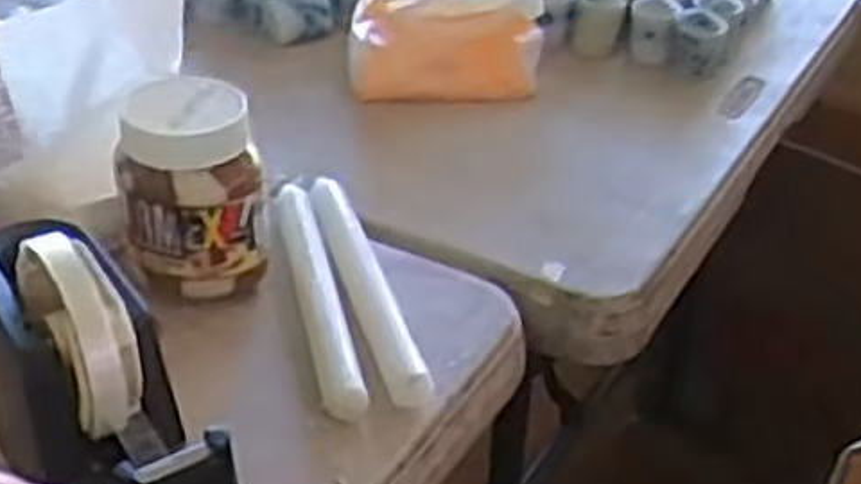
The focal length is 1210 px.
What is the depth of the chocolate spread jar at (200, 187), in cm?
63.9
